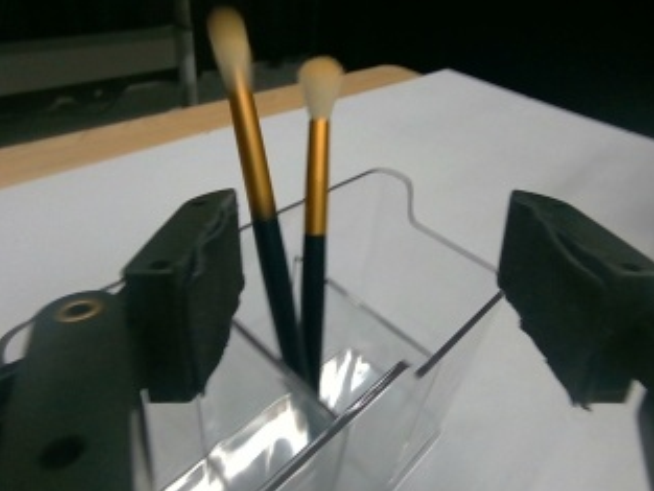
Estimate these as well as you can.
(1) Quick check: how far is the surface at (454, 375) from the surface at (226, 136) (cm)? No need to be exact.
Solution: 32
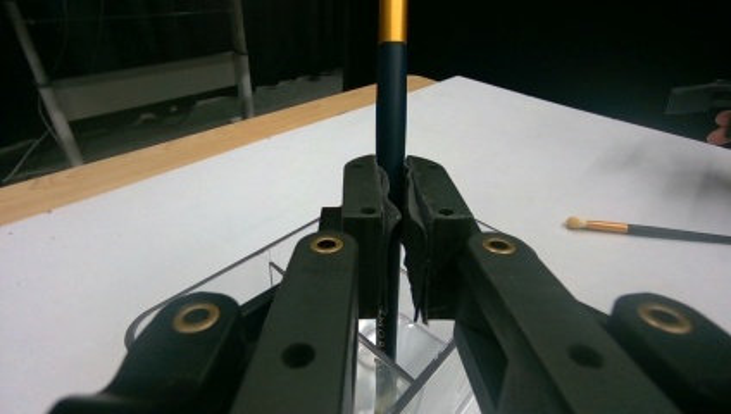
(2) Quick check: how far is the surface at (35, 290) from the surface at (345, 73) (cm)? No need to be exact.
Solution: 144
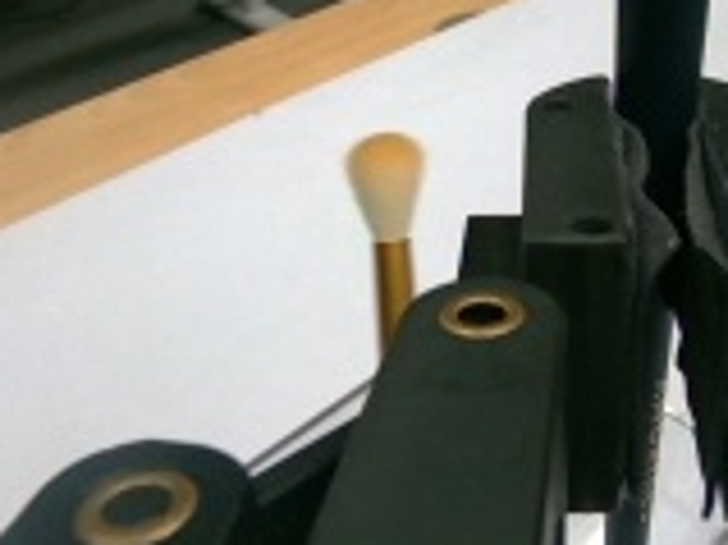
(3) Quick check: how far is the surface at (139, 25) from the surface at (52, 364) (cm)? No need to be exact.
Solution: 180
